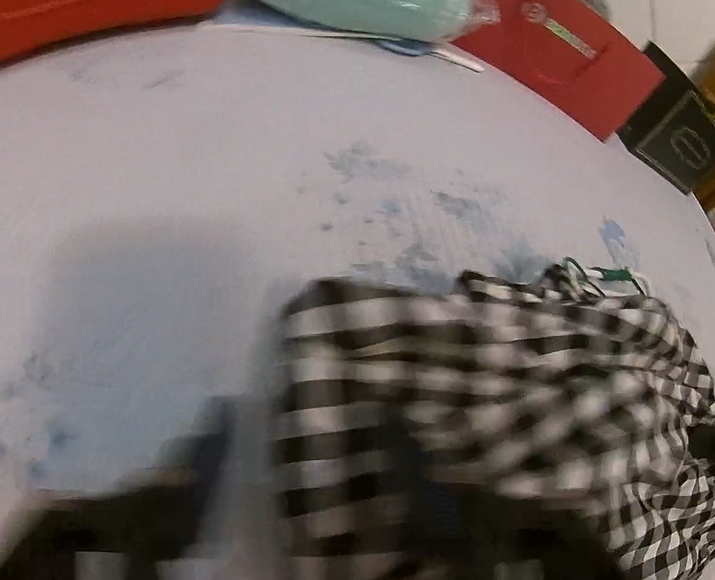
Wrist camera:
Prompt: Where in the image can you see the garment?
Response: 492,384

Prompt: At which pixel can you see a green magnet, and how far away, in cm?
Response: There isn't a green magnet in this view.

